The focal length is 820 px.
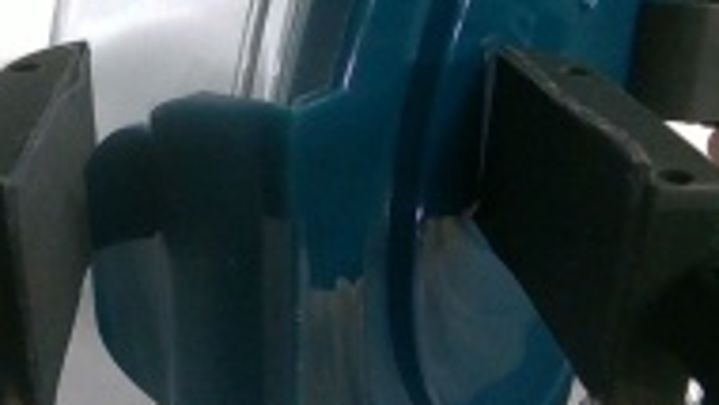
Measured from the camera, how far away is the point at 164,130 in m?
0.09

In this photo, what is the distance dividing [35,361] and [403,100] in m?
0.05

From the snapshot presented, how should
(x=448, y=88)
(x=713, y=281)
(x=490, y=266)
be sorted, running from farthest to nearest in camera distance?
(x=490, y=266), (x=448, y=88), (x=713, y=281)

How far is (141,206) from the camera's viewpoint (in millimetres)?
101

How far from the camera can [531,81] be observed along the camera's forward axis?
10.3 centimetres

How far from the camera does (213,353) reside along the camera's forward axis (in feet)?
0.32

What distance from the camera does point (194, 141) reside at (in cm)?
8.9

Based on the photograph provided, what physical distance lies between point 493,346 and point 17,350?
0.10 meters

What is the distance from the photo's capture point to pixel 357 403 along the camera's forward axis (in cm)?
10.7

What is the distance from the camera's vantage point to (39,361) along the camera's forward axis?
0.08 m

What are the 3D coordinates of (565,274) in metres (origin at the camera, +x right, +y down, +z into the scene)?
(0.023, 0.008, 0.097)

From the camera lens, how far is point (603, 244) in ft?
0.29

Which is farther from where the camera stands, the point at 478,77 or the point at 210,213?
the point at 478,77

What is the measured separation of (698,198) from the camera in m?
0.08

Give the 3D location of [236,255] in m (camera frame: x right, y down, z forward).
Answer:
(-0.014, 0.006, 0.092)

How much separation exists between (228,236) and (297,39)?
24 millimetres

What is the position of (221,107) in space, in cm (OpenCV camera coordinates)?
(-1.5, -1.0, 8.7)

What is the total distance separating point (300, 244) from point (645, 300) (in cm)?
3.5

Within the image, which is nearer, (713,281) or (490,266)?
(713,281)

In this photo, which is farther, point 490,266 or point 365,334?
point 490,266

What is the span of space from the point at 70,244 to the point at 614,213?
59 millimetres

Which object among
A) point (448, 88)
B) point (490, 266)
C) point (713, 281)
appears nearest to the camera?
point (713, 281)
